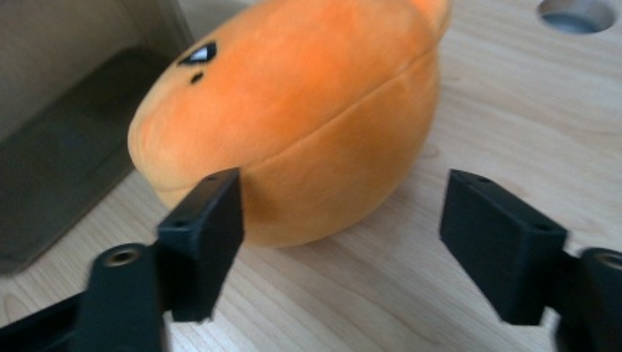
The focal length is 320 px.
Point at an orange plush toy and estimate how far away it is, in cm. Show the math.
Location: (294, 100)
Endpoints: (132, 123), (430, 123)
Size in the image = 430 − 132 = 298 px
Physical size ≈ 11.0 cm
Depth = focal length × physical size ÷ size in the image = 320 × 11.0 ÷ 298 = 11.8 cm
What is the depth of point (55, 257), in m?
0.198
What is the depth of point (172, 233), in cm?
6.6
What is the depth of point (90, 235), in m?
0.202
